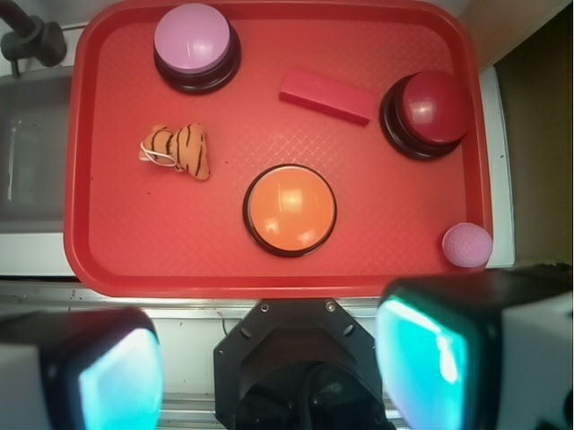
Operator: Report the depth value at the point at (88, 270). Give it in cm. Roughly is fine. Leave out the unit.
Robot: 27
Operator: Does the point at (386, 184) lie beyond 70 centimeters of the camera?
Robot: nope
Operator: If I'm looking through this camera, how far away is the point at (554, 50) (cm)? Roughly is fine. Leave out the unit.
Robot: 24
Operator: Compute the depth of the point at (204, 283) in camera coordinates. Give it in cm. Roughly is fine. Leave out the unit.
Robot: 27
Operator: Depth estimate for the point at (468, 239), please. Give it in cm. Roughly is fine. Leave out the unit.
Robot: 27
